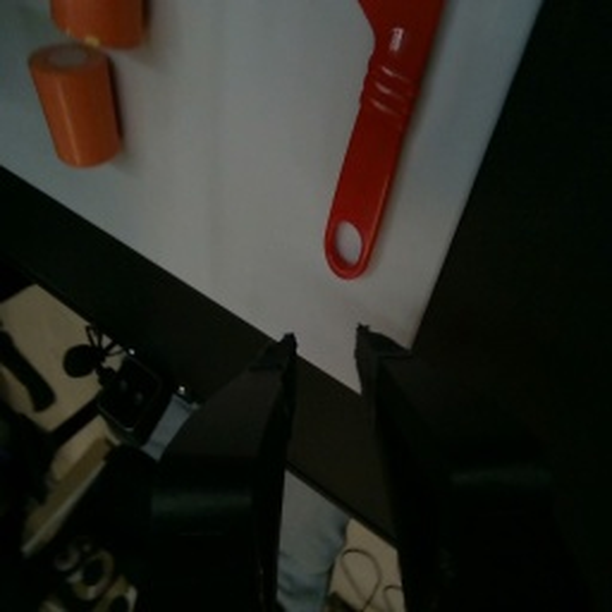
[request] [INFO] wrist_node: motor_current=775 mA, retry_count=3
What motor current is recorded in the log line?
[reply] The recorded motor current is 775 mA.
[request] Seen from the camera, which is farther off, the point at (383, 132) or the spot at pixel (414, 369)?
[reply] the point at (383, 132)
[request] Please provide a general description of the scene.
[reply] The view looks past two dark gripper fingers towards a pale, flat surface with a dark border. A red plastic handle and orange pieces rest on the surface. Beyond its edge, at the lower left, there is a dim and cluttered area with various dark objects.
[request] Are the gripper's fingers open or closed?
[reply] The gripper's fingers are open, with a gap between their tips.
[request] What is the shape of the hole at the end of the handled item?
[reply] An elongated oval.
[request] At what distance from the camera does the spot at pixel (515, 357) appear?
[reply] about 17.2 cm
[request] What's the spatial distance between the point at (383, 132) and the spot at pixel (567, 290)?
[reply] about 8.9 cm
